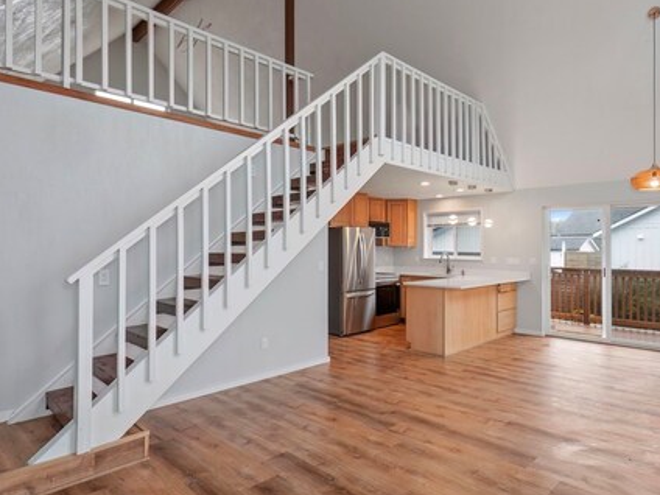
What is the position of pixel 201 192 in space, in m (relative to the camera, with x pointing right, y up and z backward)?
(-0.85, 0.37, -3.02)

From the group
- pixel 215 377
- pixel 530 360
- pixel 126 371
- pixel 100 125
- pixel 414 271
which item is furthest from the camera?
pixel 414 271

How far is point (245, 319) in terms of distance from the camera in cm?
436

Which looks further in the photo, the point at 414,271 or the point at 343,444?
the point at 414,271

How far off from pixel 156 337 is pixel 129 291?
0.90 metres

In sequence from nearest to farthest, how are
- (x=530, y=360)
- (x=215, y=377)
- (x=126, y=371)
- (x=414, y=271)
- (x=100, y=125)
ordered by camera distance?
(x=126, y=371)
(x=100, y=125)
(x=215, y=377)
(x=530, y=360)
(x=414, y=271)

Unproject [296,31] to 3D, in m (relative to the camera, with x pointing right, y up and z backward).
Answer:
(-0.47, 3.18, -6.48)

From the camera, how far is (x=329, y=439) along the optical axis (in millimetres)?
3067

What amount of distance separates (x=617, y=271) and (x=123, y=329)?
6.97 m

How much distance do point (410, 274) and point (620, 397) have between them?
164 inches

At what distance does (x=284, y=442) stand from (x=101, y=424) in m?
1.12

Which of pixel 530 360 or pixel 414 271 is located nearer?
pixel 530 360

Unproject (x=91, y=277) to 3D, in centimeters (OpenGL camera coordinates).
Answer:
(-132, -17, -256)

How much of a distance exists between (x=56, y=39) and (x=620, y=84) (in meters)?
6.14

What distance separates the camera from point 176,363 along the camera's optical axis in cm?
296

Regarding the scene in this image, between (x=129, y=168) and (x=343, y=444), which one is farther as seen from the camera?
(x=129, y=168)

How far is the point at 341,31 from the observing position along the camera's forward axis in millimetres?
5908

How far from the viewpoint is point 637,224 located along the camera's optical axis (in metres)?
6.05

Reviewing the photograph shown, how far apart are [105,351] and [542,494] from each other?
3205 mm

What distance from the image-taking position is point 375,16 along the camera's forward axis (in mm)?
5389

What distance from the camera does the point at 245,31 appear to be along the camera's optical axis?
6.88 meters

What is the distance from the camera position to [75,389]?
2.59 metres

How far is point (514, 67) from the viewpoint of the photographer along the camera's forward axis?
480 centimetres
